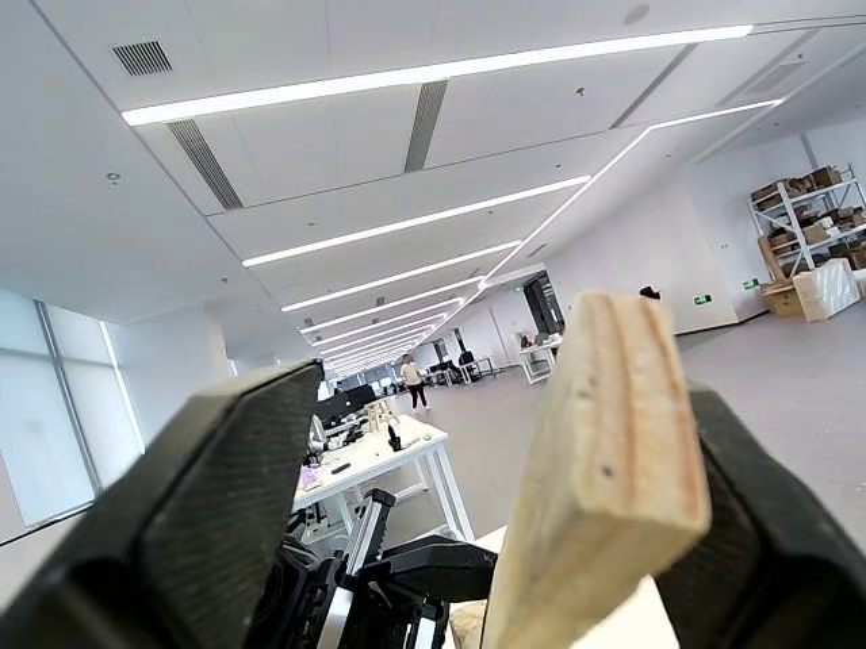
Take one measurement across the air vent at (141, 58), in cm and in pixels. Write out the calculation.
Real size ≈ 18.1 cm
Endpoints: (121, 62), (165, 55)
Apparent size = sqrt((165 - 121)^2 + (62 - 55)^2) = 45 px
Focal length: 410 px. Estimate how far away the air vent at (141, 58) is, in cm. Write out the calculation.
Distance from the camera = focal length * real size / apparent size = 410 * 18.1 / 45 = 164.9 cm
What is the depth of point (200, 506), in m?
0.060
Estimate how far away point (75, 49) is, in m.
1.617
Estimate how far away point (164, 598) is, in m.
0.053
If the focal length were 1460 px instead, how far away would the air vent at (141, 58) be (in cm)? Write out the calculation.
Distance from the camera = focal length * real size / apparent size = 1460 * 18.1 / 45 = 587.2 cm
